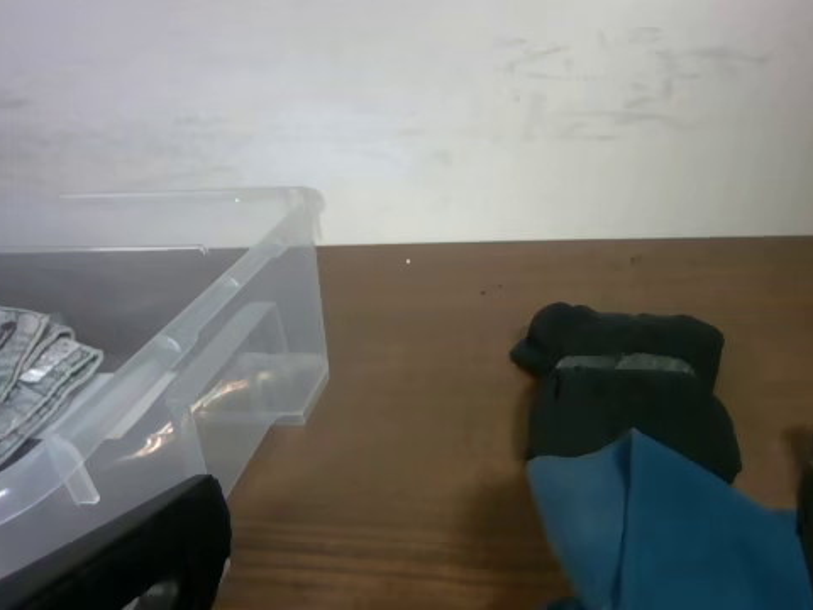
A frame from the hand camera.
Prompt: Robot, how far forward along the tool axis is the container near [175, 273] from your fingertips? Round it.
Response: around 31 cm

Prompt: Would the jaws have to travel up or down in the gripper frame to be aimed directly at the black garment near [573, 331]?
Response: down

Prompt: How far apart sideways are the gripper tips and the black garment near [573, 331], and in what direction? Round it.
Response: right: 6 cm

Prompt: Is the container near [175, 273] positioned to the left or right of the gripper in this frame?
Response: left

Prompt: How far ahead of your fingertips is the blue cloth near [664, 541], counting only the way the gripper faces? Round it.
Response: around 7 cm

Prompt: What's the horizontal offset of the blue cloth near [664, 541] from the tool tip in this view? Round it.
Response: right: 6 cm

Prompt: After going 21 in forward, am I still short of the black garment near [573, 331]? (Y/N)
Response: N

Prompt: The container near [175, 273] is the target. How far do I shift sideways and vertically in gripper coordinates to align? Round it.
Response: left: 24 cm, then down: 8 cm

